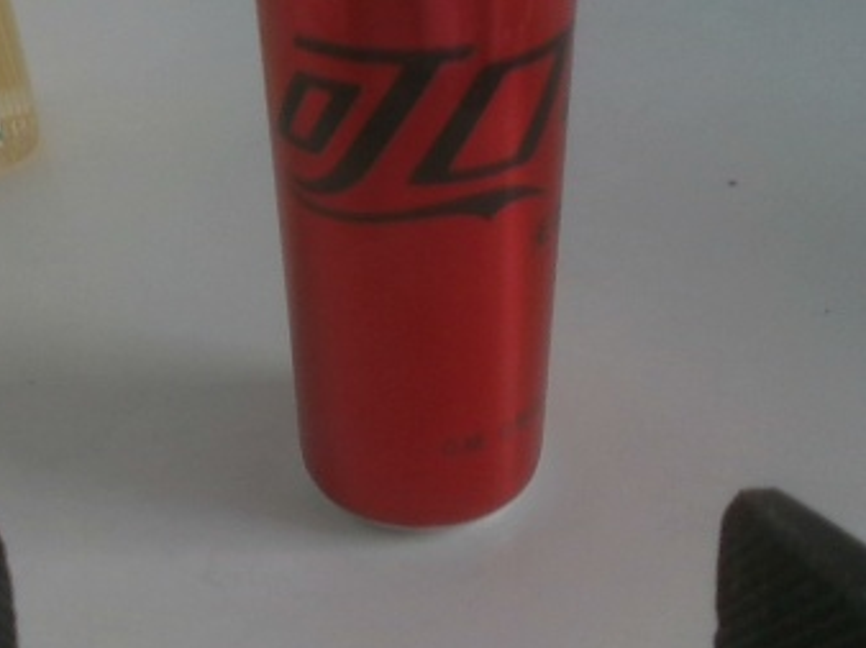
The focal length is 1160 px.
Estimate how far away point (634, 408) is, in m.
0.288
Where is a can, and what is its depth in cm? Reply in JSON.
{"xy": [416, 167], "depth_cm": 20.0}
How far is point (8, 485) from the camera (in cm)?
27.9
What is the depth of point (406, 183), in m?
0.202
